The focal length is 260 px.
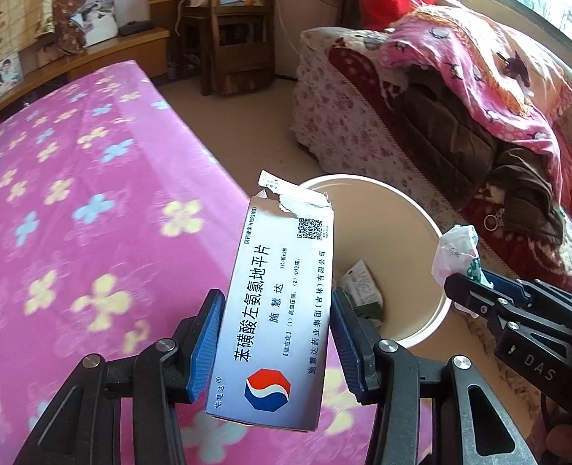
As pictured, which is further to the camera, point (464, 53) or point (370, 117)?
point (370, 117)

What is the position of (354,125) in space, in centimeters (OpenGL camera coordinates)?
(20.1, 31.0, -69.3)

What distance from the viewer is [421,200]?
599 mm

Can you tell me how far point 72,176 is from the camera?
21.9 cm

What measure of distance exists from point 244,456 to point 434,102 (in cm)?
63.6

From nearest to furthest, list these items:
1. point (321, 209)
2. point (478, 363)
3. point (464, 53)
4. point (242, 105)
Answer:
1. point (321, 209)
2. point (464, 53)
3. point (478, 363)
4. point (242, 105)

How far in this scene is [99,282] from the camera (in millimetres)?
159

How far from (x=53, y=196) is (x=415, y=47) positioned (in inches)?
26.15

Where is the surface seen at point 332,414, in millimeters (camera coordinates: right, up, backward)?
(30, -113, -132)

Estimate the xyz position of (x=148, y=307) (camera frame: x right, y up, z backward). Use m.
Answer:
(-0.095, -0.052, -0.156)

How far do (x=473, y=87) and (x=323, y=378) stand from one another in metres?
0.650

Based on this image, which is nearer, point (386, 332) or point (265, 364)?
point (265, 364)

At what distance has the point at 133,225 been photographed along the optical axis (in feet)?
0.636

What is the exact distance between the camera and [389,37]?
0.450m

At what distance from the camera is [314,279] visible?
11.7cm

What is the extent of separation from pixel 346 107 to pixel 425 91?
0.938 ft

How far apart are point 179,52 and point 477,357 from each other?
2.080m

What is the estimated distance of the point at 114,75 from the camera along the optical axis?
409 mm

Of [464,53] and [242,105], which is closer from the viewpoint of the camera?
[464,53]

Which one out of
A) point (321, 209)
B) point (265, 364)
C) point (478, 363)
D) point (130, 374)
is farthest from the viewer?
point (478, 363)

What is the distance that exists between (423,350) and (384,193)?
487 millimetres

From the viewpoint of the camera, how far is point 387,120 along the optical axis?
56.5 centimetres

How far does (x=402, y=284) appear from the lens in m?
0.434
